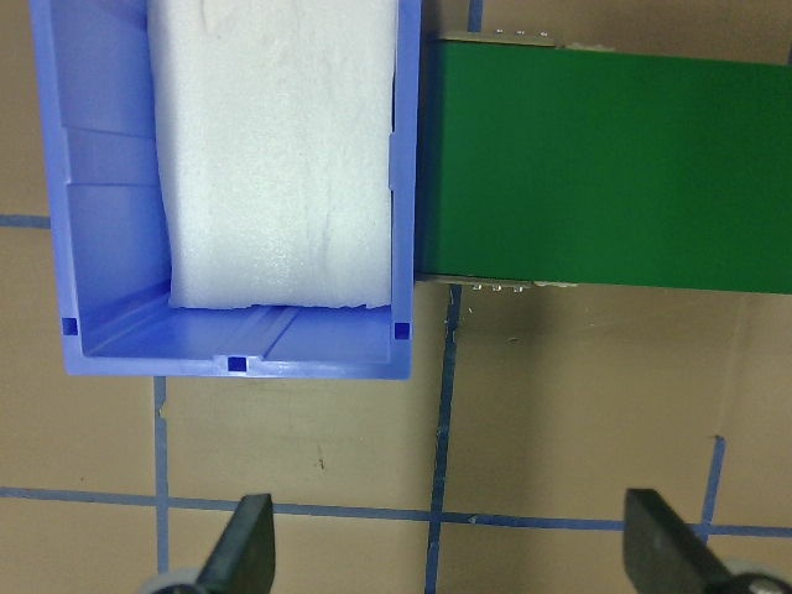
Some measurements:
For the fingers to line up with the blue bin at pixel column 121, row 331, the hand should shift 7.6 in left.
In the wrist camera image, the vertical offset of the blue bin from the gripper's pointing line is 0.5 in up.
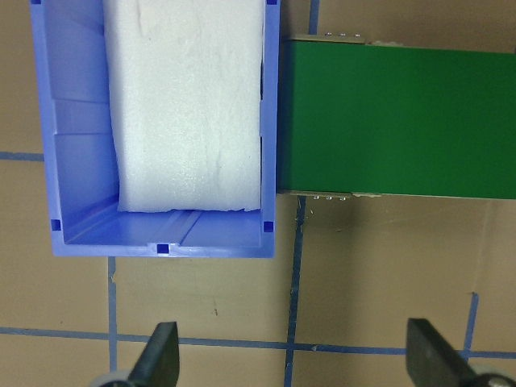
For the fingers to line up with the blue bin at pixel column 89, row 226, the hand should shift 7.3 in left.
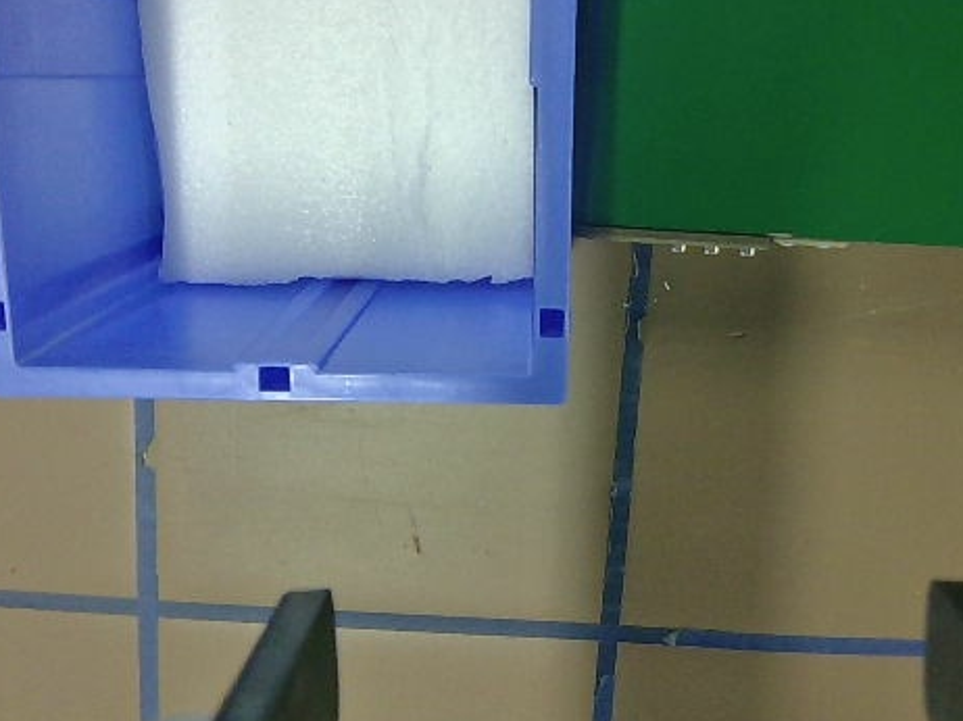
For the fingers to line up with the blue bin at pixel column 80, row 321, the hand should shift 7.6 in left.
